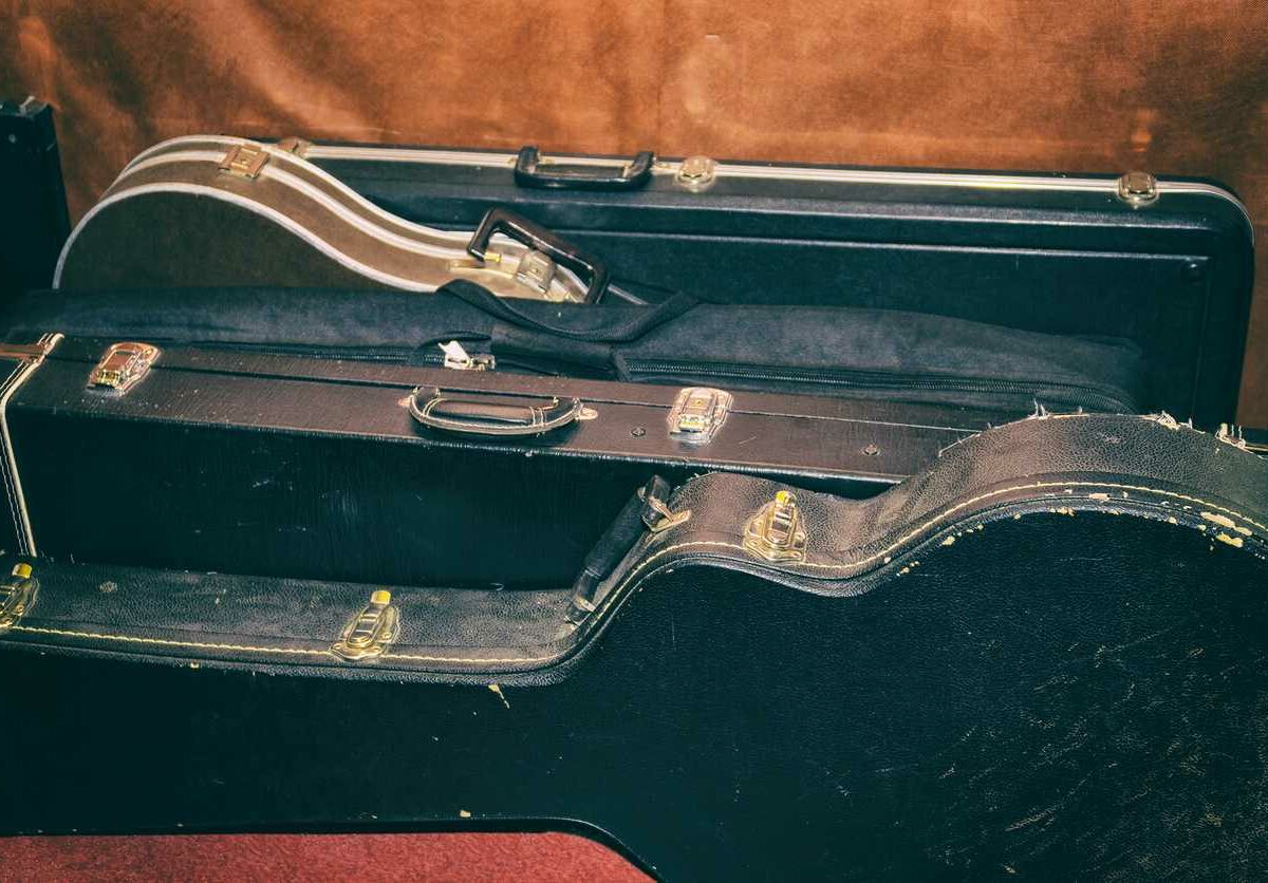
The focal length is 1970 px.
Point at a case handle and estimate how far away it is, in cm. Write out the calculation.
Pixel: (493, 413)
Endpoints: (410, 410), (591, 416)
Size in pixels = √((591 − 410)² + (416 − 410)²) = 181 px
True size ≈ 13.5 cm
Distance from the camera = focal length × true size / size in pixels = 1970 × 13.5 / 181 = 146.9 cm
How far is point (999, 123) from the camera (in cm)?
191.7
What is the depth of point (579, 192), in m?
1.782
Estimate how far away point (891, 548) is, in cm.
135.1
